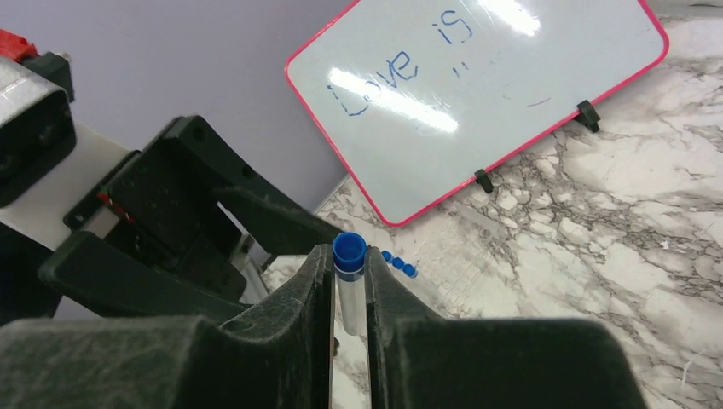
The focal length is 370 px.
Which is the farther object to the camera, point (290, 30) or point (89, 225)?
point (290, 30)

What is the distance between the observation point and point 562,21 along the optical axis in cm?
45.4

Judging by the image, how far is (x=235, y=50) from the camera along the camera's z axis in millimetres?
558

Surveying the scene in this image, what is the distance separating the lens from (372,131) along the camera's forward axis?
534mm

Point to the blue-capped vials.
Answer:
[399, 265]

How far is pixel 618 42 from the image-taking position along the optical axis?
0.45m

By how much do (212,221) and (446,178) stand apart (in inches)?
14.53

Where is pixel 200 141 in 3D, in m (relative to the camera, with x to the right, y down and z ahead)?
(-0.085, -0.034, 0.192)

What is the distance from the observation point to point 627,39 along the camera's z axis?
0.44 m

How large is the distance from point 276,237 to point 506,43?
0.41m

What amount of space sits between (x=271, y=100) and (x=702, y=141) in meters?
0.58

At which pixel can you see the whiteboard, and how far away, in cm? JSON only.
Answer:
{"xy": [477, 85], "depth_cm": 49.0}

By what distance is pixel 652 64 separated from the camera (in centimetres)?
44.1

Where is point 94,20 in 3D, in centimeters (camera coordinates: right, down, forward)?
(-34.2, -23.7, 46.4)

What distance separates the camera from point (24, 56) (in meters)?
0.14

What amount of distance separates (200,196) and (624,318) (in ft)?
1.29

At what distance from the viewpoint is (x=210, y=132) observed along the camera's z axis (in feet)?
0.65

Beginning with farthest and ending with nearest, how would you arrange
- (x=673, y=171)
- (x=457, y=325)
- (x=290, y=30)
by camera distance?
1. (x=290, y=30)
2. (x=673, y=171)
3. (x=457, y=325)

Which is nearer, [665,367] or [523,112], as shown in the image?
[665,367]
